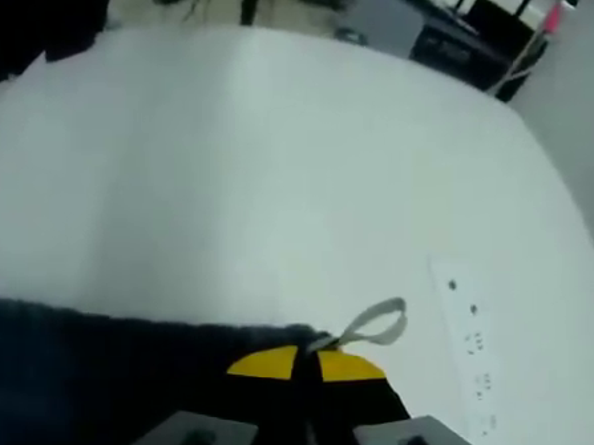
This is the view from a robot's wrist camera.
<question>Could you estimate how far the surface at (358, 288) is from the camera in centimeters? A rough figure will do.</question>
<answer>21 cm.</answer>
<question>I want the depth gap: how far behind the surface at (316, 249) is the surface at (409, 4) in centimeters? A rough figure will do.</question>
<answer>119 cm.</answer>
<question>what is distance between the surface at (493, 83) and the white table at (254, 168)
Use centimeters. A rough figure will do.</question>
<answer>253 cm.</answer>
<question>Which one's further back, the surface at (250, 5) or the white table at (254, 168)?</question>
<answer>The surface at (250, 5).</answer>
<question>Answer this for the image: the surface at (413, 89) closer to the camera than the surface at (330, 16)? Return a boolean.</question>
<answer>True</answer>
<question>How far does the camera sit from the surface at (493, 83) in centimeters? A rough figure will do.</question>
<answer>174 cm.</answer>
